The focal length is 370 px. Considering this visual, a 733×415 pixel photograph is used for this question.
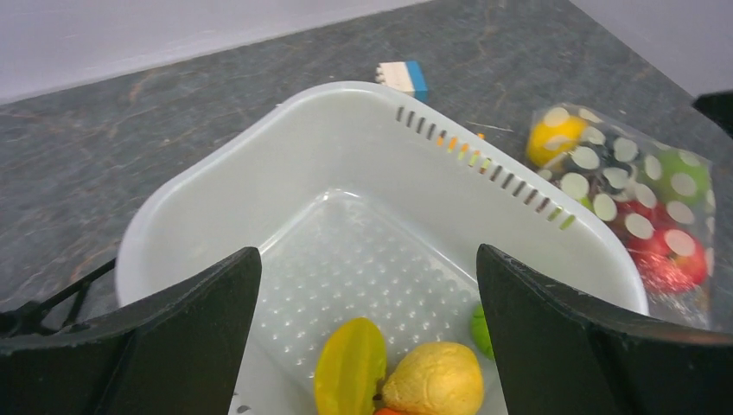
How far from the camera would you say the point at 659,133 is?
0.571 meters

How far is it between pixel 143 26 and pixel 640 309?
2.231 feet

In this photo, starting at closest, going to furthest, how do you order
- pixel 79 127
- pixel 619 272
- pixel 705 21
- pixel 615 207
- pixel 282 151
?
pixel 619 272 → pixel 282 151 → pixel 615 207 → pixel 79 127 → pixel 705 21

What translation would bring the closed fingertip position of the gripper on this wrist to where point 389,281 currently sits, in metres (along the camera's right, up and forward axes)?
(0.020, -0.061, 0.260)

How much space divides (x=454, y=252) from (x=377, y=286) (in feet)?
0.309

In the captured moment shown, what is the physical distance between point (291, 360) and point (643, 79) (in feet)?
2.338

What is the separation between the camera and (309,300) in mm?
393

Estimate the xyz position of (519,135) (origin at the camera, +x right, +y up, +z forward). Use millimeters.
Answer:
(214, 107, 544)

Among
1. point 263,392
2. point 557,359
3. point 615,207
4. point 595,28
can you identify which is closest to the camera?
point 557,359

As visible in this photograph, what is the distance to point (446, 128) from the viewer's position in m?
0.337

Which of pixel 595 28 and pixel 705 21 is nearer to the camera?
pixel 705 21

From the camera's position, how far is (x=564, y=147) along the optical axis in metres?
0.431

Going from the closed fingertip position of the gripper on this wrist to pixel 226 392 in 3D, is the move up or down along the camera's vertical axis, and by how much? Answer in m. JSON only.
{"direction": "down", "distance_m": 0.037}

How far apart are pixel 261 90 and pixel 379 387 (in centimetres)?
43.7

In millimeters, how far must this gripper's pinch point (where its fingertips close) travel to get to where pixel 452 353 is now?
208

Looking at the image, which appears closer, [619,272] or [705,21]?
[619,272]

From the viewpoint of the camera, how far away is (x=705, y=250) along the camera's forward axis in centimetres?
38.4

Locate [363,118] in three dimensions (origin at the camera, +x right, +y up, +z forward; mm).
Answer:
(-9, 90, 373)

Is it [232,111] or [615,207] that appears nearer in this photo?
[615,207]

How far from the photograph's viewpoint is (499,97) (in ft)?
1.917

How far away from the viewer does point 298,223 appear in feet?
1.420

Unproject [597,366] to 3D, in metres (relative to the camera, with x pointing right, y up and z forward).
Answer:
(0.043, -0.030, 0.070)

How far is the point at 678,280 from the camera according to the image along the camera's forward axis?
1.237 ft

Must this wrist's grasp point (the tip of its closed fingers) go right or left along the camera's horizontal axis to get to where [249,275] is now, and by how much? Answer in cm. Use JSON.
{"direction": "left", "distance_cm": 4.2}

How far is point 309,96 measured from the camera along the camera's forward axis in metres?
0.348

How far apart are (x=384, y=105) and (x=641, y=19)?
64.9 centimetres

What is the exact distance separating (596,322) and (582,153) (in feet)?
1.290
